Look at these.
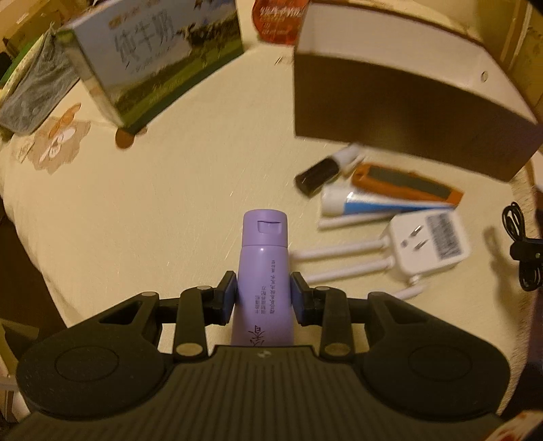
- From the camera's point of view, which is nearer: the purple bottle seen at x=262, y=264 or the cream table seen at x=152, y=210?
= purple bottle
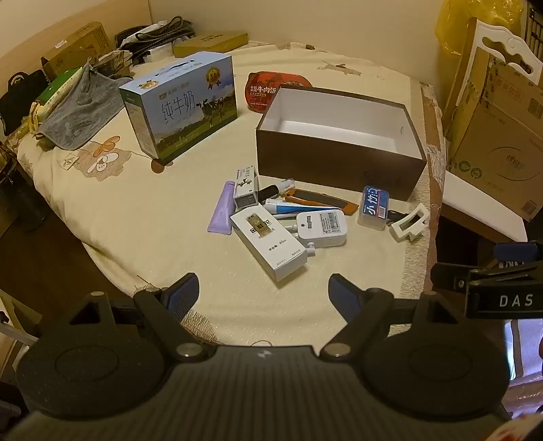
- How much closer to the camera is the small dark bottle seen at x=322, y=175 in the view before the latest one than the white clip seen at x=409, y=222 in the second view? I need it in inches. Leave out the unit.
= 7.8
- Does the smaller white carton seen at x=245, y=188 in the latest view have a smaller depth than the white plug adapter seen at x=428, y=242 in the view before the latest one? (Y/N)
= N
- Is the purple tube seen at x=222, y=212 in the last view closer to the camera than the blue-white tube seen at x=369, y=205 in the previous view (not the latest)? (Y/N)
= N
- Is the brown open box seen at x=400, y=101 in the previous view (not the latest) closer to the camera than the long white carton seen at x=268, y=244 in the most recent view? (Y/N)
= Y
